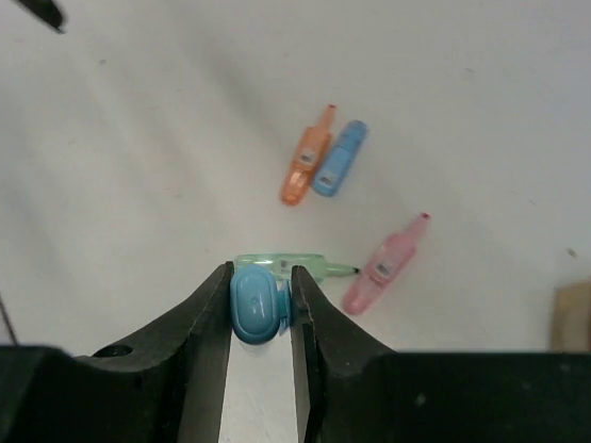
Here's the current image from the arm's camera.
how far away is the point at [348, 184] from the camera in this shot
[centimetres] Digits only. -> 41.2
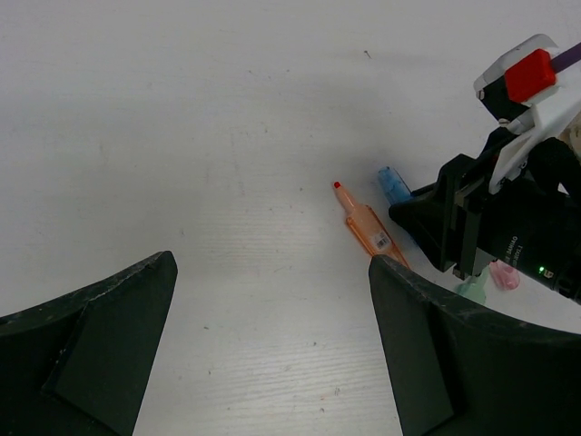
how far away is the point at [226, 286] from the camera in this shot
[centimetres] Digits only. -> 30.2
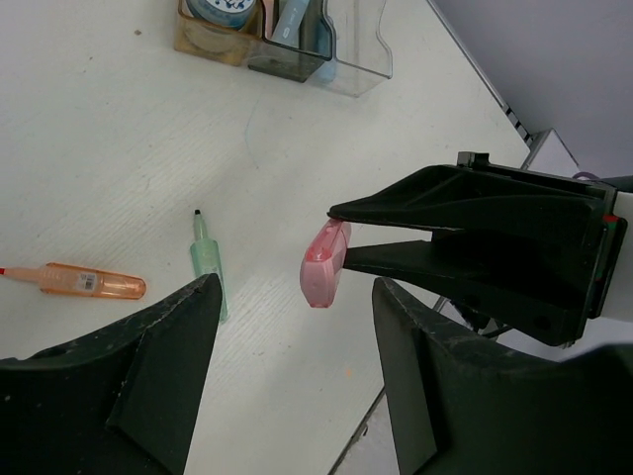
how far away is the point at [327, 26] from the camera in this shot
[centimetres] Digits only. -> 43.4
